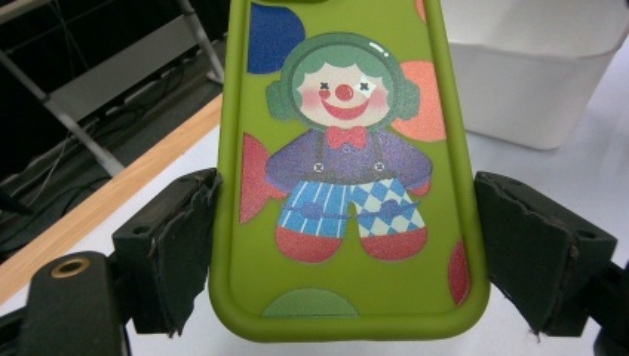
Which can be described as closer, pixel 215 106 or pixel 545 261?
pixel 545 261

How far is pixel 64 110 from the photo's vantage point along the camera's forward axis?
1.383 metres

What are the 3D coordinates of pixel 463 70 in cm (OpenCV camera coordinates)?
(12.4, -9.0, 26.7)

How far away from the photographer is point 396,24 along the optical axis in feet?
0.343

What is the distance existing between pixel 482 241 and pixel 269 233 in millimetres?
56

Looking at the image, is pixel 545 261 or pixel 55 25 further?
pixel 55 25

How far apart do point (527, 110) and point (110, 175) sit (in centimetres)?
171.7

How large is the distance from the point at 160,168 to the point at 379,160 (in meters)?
0.412

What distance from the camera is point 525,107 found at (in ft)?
0.840

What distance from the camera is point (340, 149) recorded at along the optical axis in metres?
0.090

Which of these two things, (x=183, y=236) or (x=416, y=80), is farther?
(x=416, y=80)

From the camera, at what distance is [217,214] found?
0.083 m

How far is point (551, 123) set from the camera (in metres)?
0.255

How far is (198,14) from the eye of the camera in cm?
211.2

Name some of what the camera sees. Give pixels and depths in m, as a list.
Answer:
- phone case [349, 171]: 0.088 m

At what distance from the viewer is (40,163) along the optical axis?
175.9cm

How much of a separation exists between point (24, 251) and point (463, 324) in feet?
1.624

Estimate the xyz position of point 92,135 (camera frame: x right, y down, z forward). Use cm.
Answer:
(-127.1, -24.6, 183.2)
